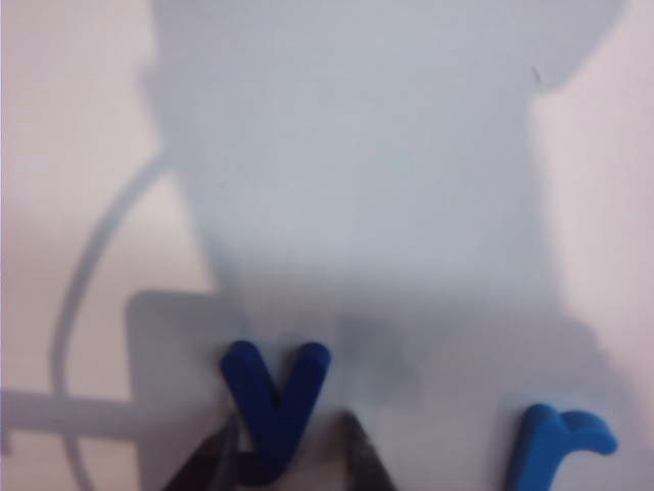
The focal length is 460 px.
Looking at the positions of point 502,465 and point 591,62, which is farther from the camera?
point 502,465

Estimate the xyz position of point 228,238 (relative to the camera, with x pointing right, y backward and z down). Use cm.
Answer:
(-2.1, -9.4, -0.1)

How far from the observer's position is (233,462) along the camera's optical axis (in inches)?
3.57

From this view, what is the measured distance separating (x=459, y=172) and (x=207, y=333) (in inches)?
2.40

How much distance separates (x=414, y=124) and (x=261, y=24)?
0.033 metres

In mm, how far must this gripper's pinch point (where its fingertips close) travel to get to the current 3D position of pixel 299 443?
10

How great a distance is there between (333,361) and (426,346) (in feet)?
0.064

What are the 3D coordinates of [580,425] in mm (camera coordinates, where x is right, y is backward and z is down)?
(49, -91, 35)

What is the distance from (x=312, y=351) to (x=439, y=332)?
2.6 centimetres

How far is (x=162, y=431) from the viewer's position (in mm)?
106

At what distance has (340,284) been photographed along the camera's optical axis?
0.094m

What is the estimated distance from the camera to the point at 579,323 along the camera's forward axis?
0.298ft

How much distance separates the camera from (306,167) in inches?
3.50

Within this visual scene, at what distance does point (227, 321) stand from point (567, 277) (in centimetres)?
6.8

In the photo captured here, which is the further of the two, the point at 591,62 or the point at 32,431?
the point at 32,431

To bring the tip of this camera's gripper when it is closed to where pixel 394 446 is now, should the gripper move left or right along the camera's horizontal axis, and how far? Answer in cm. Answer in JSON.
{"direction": "right", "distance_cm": 2.2}

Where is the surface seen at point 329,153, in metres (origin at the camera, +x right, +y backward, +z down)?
(-0.001, -0.088, -0.017)

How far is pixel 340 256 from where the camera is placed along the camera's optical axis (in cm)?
9.2

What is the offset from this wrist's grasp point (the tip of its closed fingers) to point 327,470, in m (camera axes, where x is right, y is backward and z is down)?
(0.008, -0.008, 0.013)

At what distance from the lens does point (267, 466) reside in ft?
0.334

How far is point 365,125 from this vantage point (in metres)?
0.086

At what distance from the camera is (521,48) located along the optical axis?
3.16 inches
